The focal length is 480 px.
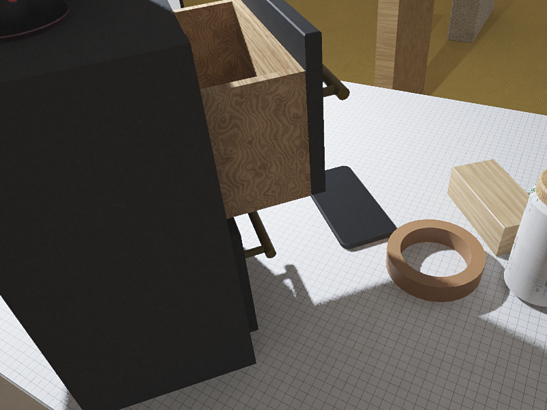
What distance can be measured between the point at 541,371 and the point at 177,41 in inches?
16.81

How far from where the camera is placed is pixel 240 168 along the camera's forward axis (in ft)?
1.18

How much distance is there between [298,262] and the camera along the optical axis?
575mm

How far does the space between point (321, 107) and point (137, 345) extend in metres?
0.25

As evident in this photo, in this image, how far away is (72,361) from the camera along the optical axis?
393 millimetres

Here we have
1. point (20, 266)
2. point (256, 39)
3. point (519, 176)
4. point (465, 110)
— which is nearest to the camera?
point (20, 266)

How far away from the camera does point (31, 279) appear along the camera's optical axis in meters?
0.33

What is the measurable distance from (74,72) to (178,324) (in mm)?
229

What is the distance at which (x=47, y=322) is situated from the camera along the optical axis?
14.12 inches

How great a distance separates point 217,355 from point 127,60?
290mm

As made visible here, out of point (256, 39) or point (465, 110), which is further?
point (465, 110)

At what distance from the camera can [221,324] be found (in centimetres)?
42.4

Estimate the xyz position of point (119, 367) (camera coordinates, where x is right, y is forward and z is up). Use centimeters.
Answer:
(-13.3, 41.5, -14.0)

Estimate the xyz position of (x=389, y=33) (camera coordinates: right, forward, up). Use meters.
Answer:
(0.452, 1.871, 0.670)

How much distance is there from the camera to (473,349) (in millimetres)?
467

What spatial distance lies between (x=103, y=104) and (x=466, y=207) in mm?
473

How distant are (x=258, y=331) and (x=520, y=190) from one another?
35.0cm

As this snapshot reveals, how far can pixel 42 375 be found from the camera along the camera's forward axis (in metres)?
0.49

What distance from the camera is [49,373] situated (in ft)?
1.61

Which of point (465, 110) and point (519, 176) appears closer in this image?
point (519, 176)

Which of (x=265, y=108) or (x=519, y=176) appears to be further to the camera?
(x=519, y=176)

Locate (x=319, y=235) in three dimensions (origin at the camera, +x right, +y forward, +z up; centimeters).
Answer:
(5.8, 60.7, -3.8)

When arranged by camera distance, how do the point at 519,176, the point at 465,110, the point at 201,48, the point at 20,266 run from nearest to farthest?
the point at 20,266 → the point at 201,48 → the point at 519,176 → the point at 465,110
